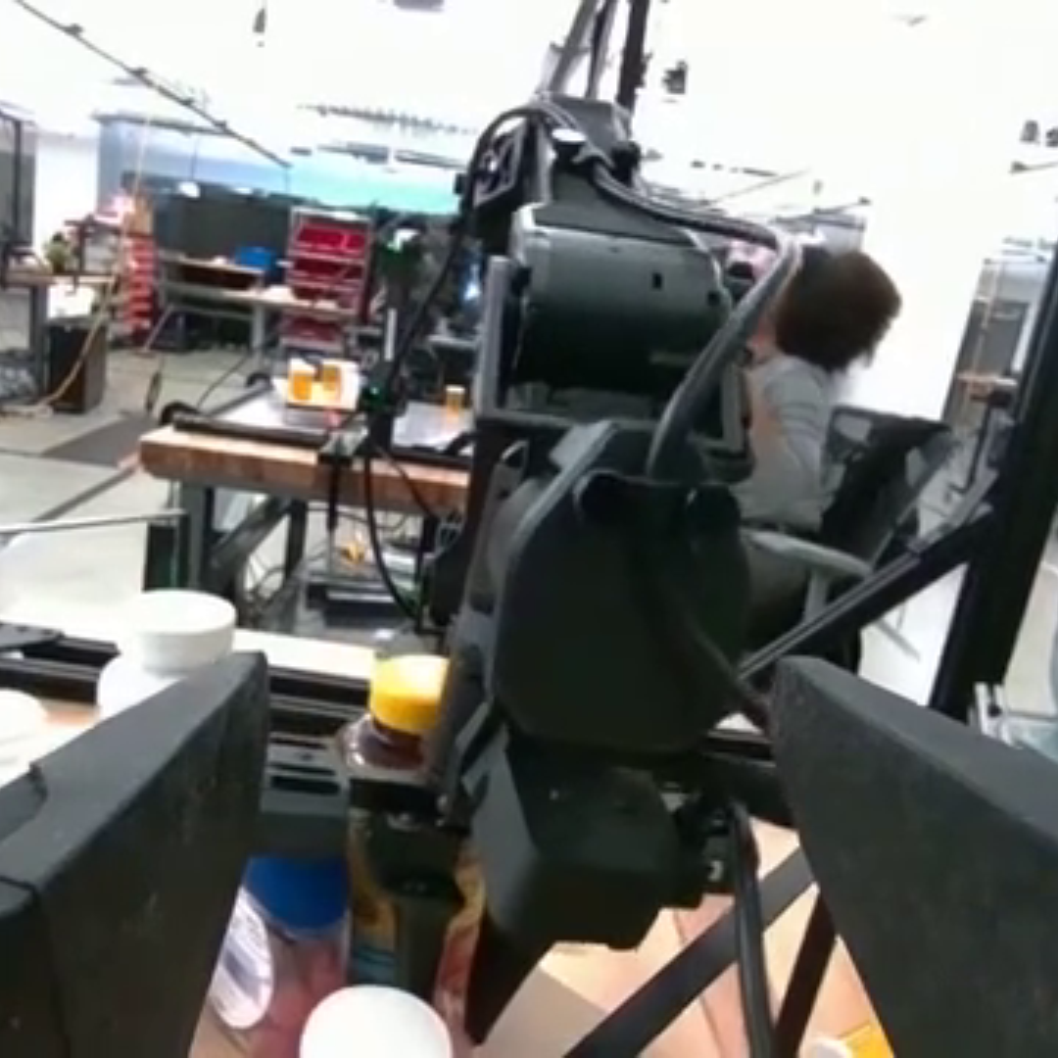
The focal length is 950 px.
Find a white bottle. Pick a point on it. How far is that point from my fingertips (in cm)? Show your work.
Where the fingertips would meet: at (541, 702), depth ≈ 11.0 cm
White bottle: at (174, 621), depth ≈ 42.7 cm
Forward = object depth − fingertip depth = 42.7 − 11.0 = 31.7 cm
Right of the fingertips ≈ -13.5 cm
Down from the fingertips ≈ 1.9 cm
Total distance = √(forward² + right² + down²) = √(31.7² + (-13.5)² + 1.9²) = 34.5 cm
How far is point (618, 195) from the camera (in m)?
0.34
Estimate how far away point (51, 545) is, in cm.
349.3
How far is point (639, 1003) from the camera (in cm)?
35.7
